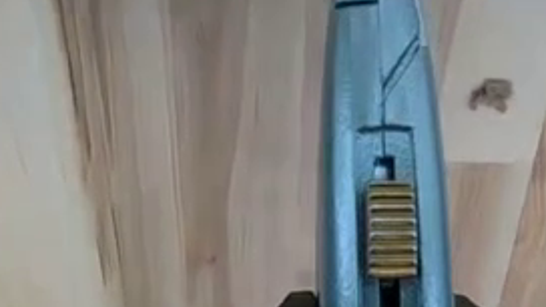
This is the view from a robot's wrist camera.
Which one is closer up, pixel (81, 45) or pixel (476, 299)? Answer in a sentence. Answer: Of pixel (81, 45) and pixel (476, 299), the camera is closer to pixel (81, 45).
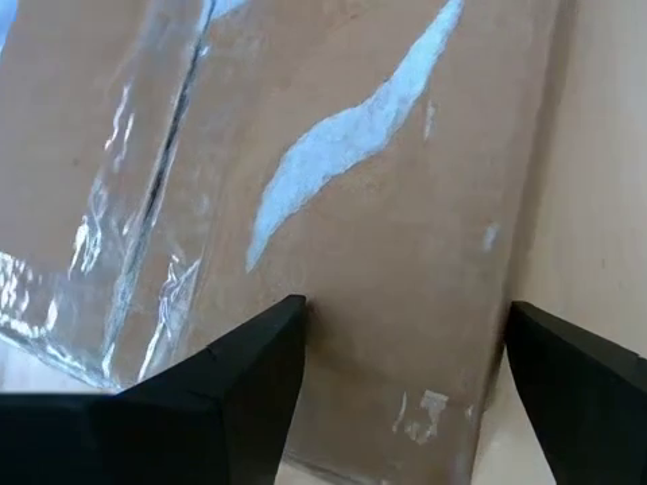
Which one is closer up, pixel (619, 134) or pixel (240, 442)? Answer in a sentence. Answer: Of pixel (619, 134) and pixel (240, 442), the camera is closer to pixel (240, 442).
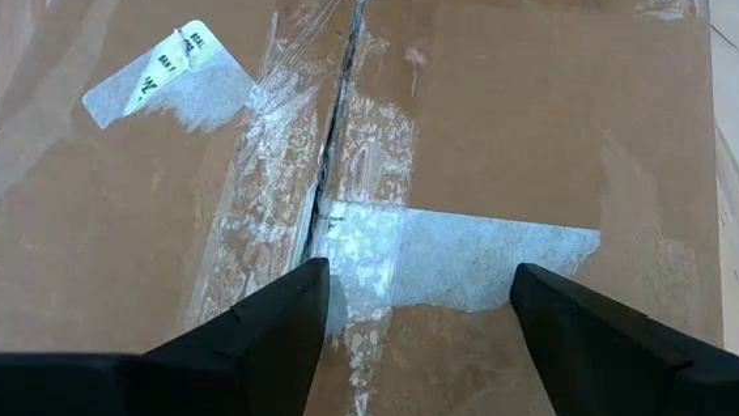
Which one is closer up, pixel (697, 346) or pixel (561, 394)? Answer in a sentence. Answer: Of pixel (697, 346) and pixel (561, 394), the camera is closer to pixel (697, 346).
